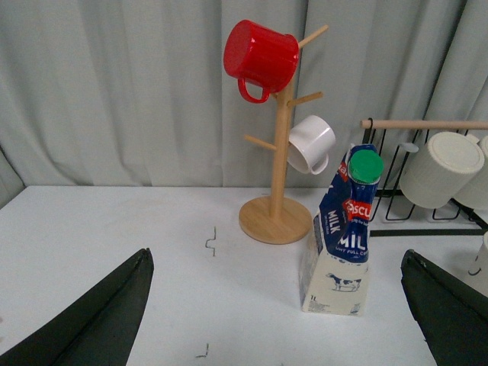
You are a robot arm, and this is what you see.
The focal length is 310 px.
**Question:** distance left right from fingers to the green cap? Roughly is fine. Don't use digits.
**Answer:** right by ten centimetres

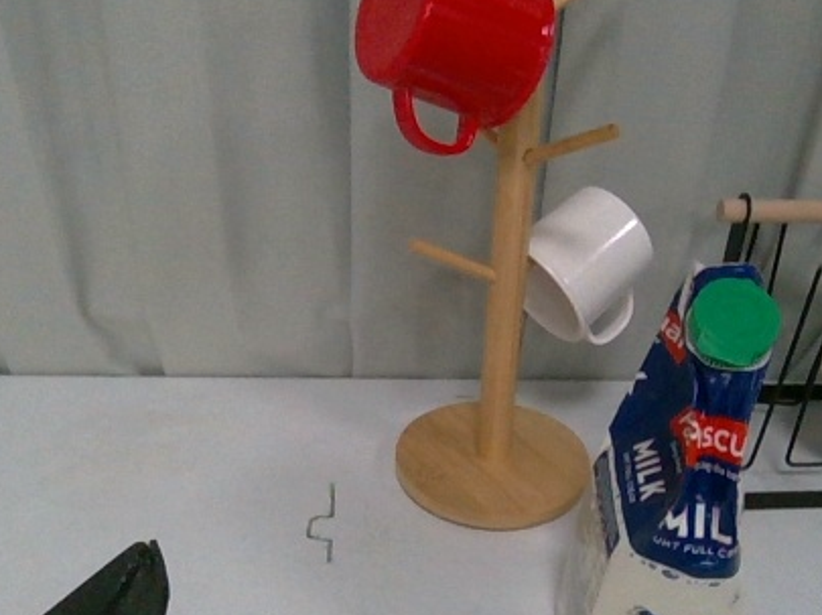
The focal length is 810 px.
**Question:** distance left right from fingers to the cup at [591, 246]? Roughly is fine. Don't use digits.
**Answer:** right by ten centimetres

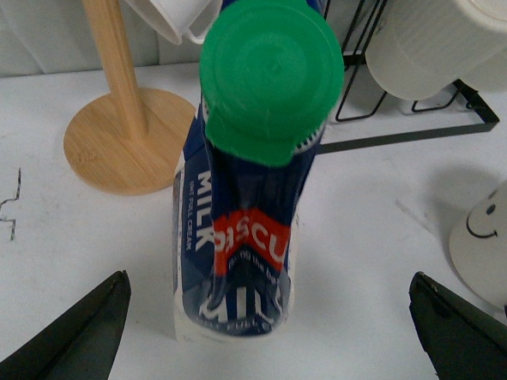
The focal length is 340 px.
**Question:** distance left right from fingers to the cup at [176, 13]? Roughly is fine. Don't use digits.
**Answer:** left by four centimetres

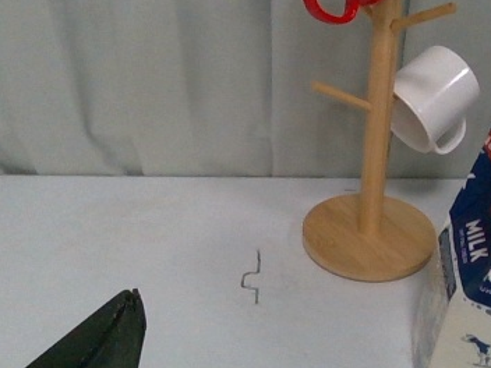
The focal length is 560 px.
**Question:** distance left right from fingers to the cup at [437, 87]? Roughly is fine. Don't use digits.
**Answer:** right by ten centimetres

